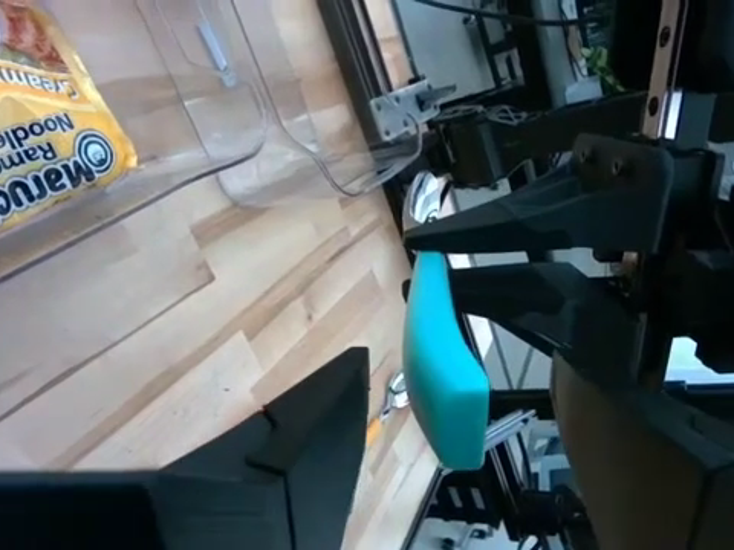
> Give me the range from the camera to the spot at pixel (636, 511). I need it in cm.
7.0 cm
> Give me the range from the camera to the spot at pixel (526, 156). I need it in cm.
50.0 cm
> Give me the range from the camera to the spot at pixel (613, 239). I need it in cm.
14.4 cm
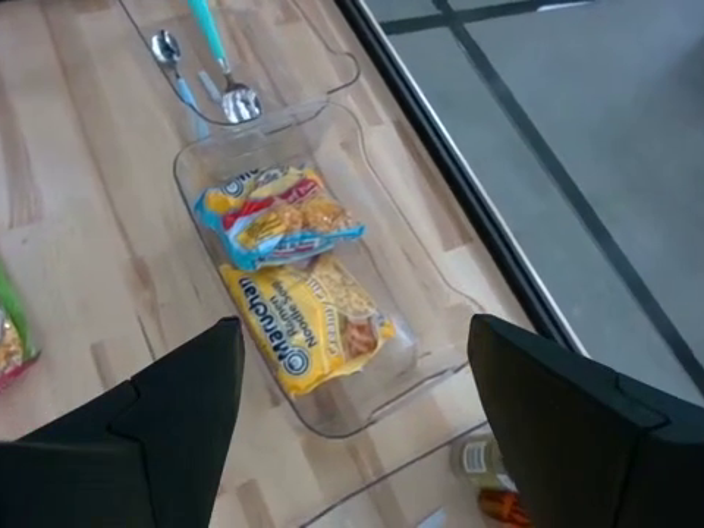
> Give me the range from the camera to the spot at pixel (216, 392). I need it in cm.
8.3 cm
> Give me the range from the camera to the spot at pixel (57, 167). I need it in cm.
44.4 cm
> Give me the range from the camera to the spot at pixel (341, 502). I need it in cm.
39.7 cm
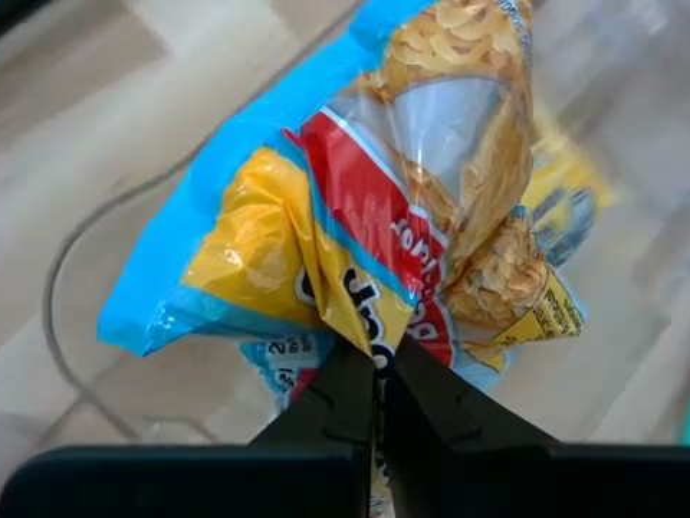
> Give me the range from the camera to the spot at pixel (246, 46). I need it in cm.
23.0 cm
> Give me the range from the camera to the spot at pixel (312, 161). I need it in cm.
8.8 cm
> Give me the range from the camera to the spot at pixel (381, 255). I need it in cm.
8.5 cm
